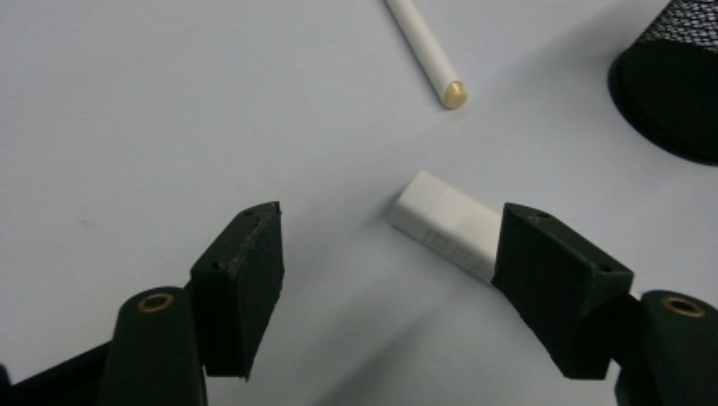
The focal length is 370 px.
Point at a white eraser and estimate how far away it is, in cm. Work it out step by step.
Position in the image: (437, 215)
Opposite edges: (437, 251), (469, 198)
Span in pixels = √((469 - 437)² + (251 - 198)²) = 62 px
Actual span ≈ 2.4 cm
Depth = focal length · actual span / span in pixels = 370 · 2.4 / 62 = 14.3 cm
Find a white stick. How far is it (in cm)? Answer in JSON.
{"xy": [429, 54], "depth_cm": 18.6}
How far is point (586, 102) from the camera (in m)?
0.191
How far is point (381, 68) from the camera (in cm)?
19.1
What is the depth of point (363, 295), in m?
0.139
